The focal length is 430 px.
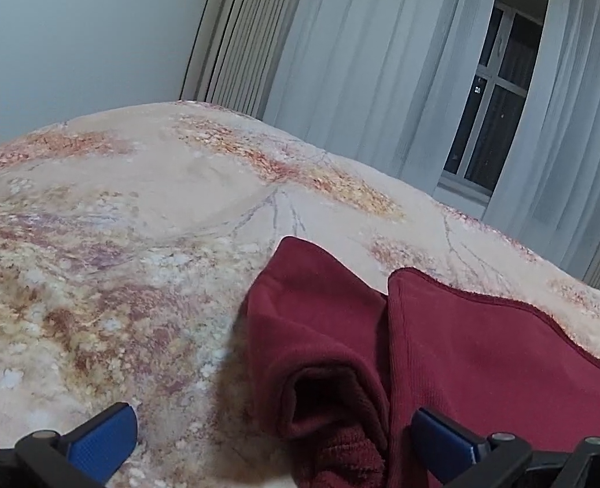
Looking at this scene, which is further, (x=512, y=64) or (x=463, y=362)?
(x=512, y=64)

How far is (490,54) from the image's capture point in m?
2.96

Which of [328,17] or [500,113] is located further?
[500,113]

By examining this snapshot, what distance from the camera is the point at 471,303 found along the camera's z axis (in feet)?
0.92

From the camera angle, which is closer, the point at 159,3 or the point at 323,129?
the point at 159,3

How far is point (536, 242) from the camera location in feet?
8.17

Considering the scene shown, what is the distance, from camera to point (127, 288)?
0.18 meters

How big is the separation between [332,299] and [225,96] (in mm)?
2515

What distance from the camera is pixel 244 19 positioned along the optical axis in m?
2.38

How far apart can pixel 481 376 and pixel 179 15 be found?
2453 millimetres

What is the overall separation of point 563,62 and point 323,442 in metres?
2.92

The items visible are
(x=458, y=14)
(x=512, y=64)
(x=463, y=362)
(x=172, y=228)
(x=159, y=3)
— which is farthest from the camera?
(x=512, y=64)

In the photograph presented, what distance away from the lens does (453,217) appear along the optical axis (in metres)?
0.60

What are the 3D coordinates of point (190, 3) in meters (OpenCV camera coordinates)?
(-0.597, -1.424, 2.159)

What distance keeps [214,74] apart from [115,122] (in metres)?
2.24

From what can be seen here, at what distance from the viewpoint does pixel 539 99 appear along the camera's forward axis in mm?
2275

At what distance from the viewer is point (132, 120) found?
472 mm

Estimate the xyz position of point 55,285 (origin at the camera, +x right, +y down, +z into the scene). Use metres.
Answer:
(-0.105, 0.015, 0.163)

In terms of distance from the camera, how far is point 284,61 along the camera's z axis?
2.48 meters

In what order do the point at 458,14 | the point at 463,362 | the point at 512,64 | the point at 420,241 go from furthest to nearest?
the point at 512,64, the point at 458,14, the point at 420,241, the point at 463,362

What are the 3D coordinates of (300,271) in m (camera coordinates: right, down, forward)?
(0.000, 0.015, 0.235)

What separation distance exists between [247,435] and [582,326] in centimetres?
46.5

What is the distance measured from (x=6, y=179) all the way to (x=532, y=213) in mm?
2780
